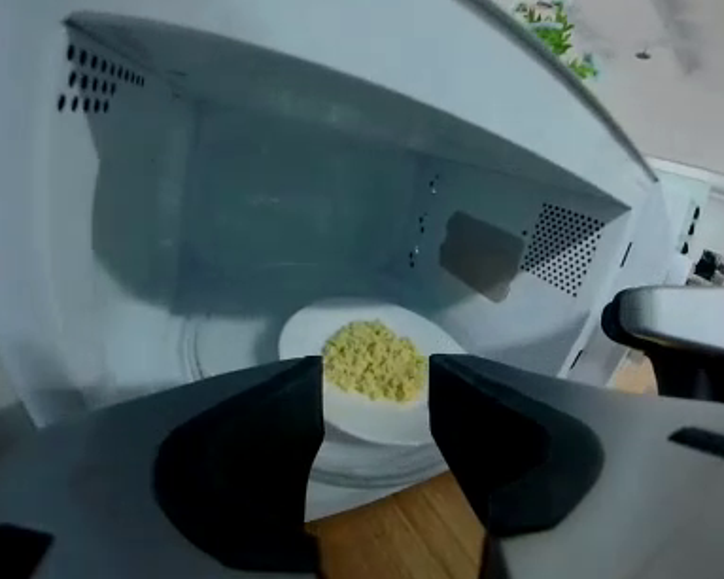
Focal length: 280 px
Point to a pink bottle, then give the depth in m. not in the image
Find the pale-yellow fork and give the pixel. pale-yellow fork not visible
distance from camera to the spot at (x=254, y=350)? 0.232 m
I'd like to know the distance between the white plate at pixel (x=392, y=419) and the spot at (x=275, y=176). 0.259 m
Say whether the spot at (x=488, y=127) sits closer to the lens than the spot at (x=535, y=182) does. yes
